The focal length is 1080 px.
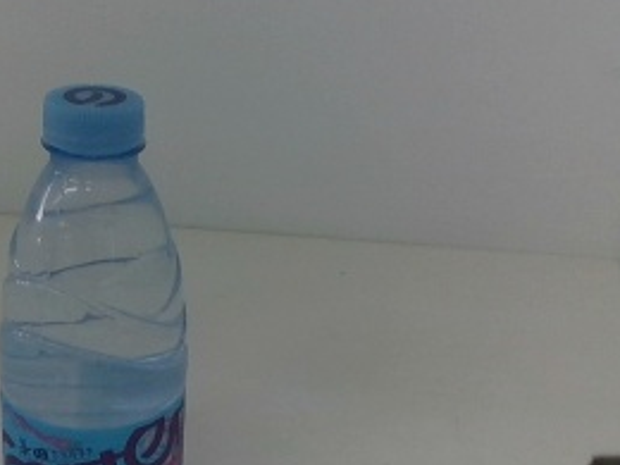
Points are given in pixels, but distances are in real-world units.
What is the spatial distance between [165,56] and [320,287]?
15.8cm

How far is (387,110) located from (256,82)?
76 mm

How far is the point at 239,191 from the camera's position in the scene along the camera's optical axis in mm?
646

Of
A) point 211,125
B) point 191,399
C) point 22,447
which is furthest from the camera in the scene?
point 211,125

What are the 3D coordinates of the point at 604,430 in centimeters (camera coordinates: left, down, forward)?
(-12.9, 8.8, 49.6)

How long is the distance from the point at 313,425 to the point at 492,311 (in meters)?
0.158

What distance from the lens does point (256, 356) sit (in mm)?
517

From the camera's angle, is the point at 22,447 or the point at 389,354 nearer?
the point at 22,447

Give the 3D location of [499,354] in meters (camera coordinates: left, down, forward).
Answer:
(-0.093, 0.060, 0.548)

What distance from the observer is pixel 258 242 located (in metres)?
0.641

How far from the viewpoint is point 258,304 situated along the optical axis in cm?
56.6

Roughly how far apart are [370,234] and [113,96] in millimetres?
355

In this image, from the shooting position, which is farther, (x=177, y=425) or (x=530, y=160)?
(x=530, y=160)

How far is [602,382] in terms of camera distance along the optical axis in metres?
0.533

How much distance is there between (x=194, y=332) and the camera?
52.8cm

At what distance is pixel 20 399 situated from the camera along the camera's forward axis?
0.344 meters

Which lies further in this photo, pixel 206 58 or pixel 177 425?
pixel 206 58

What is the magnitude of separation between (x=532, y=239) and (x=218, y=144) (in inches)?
7.65

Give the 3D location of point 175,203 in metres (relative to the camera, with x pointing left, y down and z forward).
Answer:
(0.081, -0.017, 0.649)

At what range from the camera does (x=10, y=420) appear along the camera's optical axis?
35.0 centimetres

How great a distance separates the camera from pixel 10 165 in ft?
2.093

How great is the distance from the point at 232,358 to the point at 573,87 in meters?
0.251

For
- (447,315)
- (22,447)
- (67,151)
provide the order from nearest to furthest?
(67,151) < (22,447) < (447,315)
